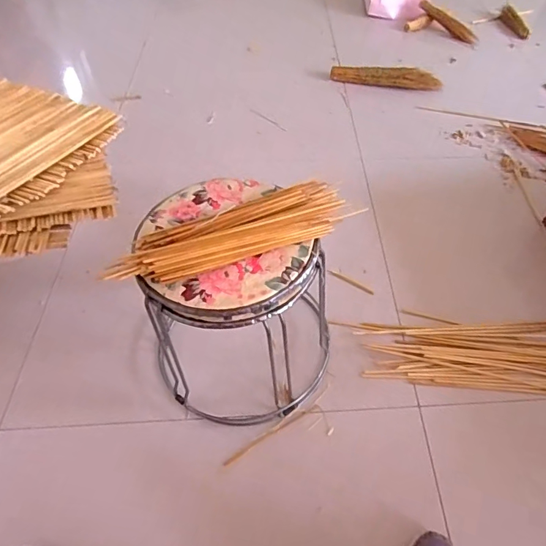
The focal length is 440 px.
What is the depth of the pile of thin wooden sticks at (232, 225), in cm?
66.3
